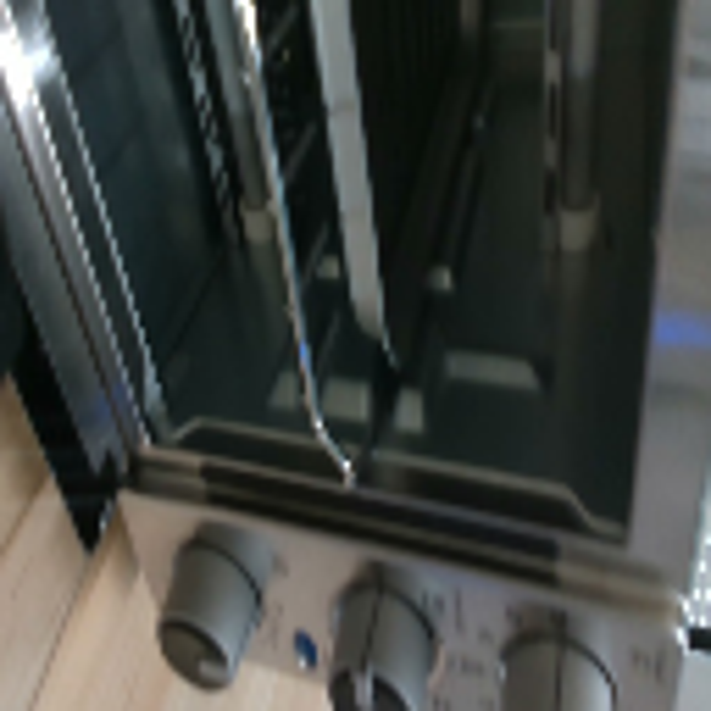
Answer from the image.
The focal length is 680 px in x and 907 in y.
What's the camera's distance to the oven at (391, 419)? 24.4 centimeters from the camera.
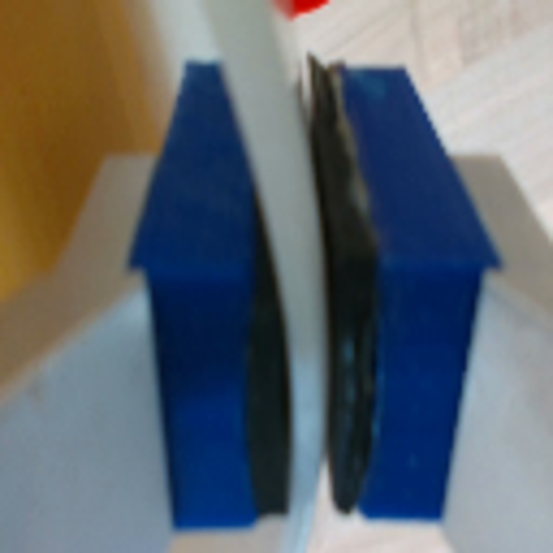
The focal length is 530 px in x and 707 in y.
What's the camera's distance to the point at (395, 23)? 29.2 centimeters from the camera.
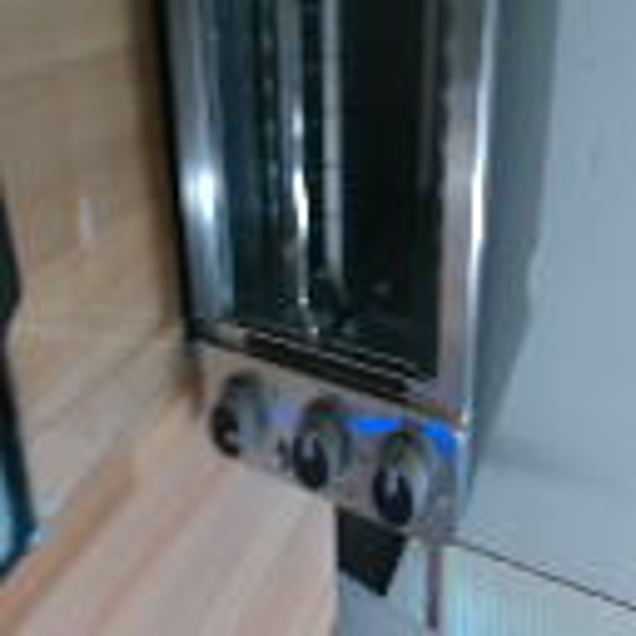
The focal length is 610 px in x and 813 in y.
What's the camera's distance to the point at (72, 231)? 36.1 centimeters from the camera.
